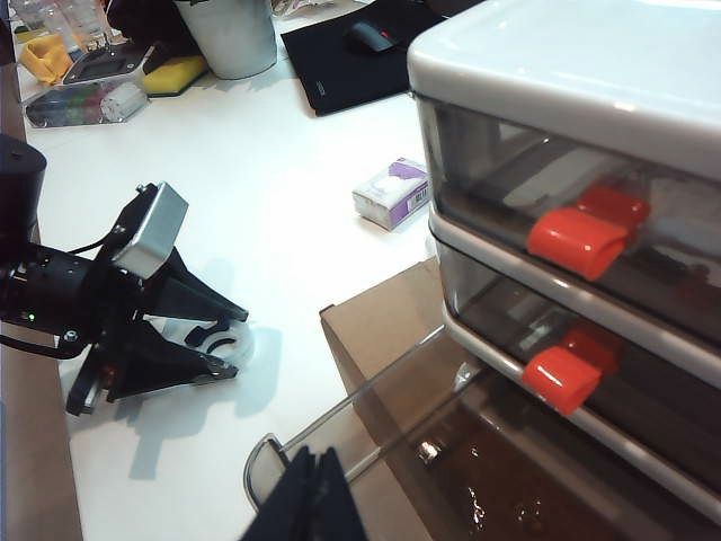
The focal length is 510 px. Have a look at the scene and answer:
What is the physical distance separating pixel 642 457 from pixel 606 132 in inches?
4.00

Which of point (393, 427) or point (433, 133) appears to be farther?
point (393, 427)

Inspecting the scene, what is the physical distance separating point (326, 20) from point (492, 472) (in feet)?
3.35

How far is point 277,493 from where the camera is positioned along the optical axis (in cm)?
8.4

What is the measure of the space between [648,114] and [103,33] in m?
1.30

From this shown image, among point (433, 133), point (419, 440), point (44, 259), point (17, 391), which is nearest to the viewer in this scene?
point (433, 133)

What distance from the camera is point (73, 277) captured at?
32.2cm

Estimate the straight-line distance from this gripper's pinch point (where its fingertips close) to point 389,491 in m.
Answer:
0.23

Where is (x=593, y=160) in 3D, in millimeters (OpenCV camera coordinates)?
(47, -23, 108)

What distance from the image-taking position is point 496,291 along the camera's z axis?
0.539 feet

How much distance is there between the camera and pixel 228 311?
40.5 cm

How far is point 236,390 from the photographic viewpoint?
37.9 cm

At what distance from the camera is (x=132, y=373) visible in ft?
1.17

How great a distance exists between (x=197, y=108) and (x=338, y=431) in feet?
2.13

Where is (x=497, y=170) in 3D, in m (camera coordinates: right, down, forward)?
(0.033, -0.025, 0.131)

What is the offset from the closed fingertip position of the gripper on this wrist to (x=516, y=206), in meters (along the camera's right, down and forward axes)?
(0.048, -0.053, 0.038)

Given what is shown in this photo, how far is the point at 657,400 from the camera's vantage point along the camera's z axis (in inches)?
5.38

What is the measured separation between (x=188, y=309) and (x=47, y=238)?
0.33m

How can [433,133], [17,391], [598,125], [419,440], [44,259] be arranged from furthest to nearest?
[17,391] > [44,259] > [419,440] > [433,133] > [598,125]

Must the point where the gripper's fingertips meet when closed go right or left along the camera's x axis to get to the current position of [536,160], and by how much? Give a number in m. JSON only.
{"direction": "right", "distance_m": 0.048}

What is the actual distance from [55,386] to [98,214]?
0.27 metres

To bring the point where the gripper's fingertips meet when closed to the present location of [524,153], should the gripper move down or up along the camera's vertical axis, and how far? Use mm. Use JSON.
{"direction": "up", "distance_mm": 64}

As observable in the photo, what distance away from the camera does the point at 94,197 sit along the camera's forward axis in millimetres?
654

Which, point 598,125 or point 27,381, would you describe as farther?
point 27,381

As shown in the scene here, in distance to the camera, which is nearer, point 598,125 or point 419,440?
point 598,125

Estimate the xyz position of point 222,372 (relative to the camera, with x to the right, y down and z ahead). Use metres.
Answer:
(-0.107, 0.077, 0.381)

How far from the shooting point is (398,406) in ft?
0.79
